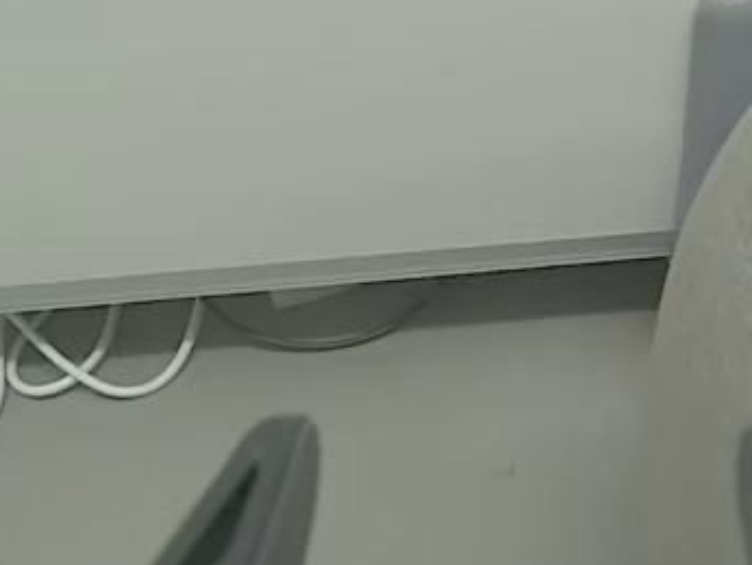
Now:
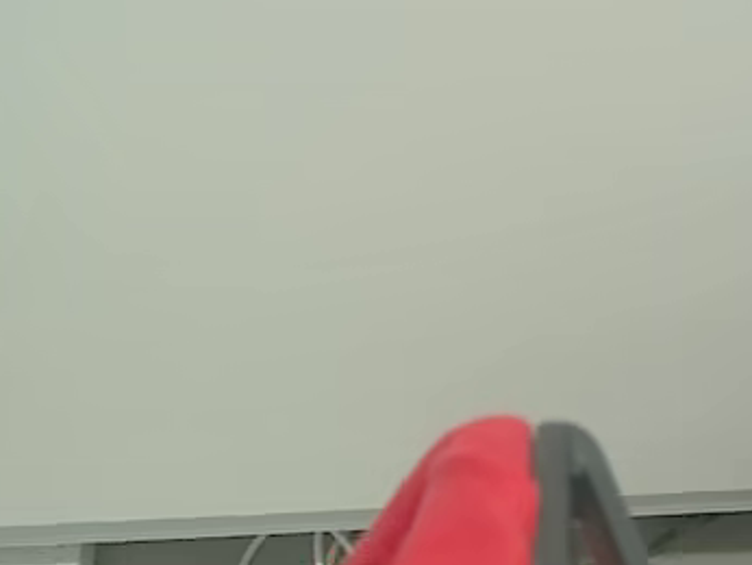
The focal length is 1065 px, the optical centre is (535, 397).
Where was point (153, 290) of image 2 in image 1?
out of view
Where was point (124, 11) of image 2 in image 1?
out of view
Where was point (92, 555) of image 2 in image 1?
out of view
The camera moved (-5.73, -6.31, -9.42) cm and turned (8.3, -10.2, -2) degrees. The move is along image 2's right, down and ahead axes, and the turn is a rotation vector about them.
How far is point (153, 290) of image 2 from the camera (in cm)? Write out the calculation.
In image 1: out of view, so can't triangulate
Estimated depth ≈ 68.5 cm
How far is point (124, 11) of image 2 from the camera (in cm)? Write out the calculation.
In image 1: out of view, so can't triangulate
Estimated depth ≈ 58.4 cm
